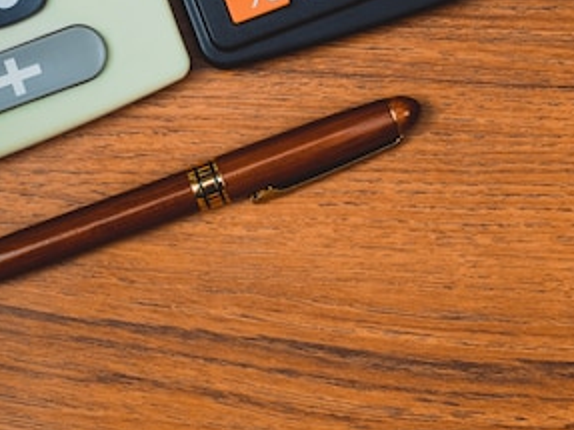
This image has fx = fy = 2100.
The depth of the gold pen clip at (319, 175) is 523 millimetres.
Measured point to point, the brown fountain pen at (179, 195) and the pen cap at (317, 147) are 36 millimetres apart.
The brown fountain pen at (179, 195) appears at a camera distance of 516 millimetres.
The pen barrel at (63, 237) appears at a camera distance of 515 millimetres.
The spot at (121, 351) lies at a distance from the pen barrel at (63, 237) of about 34 millimetres.
